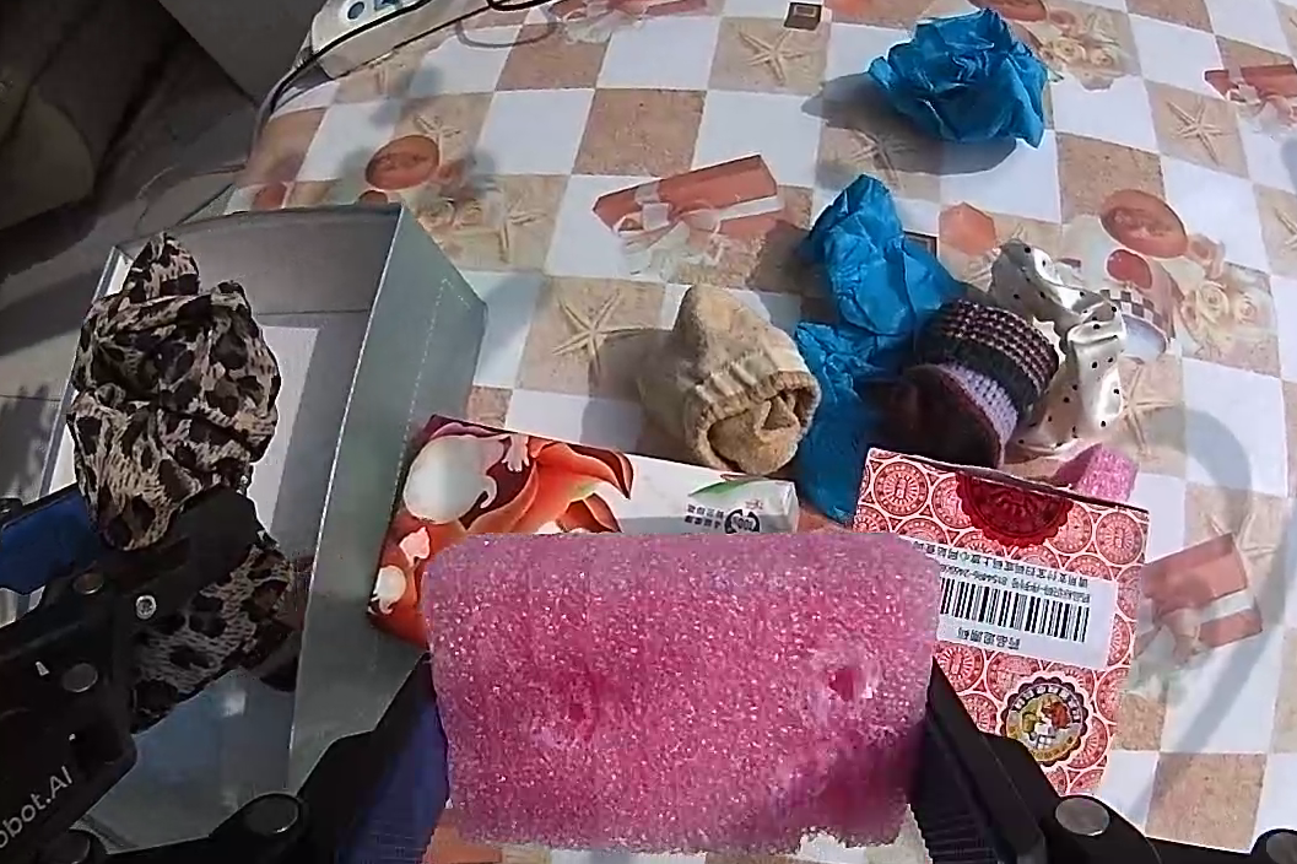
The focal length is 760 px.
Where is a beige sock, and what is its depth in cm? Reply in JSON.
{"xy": [733, 392], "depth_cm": 28.0}
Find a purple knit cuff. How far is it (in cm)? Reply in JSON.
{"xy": [978, 379], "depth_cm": 26.7}
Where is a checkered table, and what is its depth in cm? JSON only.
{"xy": [1285, 367], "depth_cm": 29.7}
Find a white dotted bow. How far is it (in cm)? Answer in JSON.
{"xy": [1070, 355], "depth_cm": 26.6}
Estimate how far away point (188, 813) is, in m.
0.289
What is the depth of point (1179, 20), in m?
0.350
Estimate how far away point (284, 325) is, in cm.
39.1
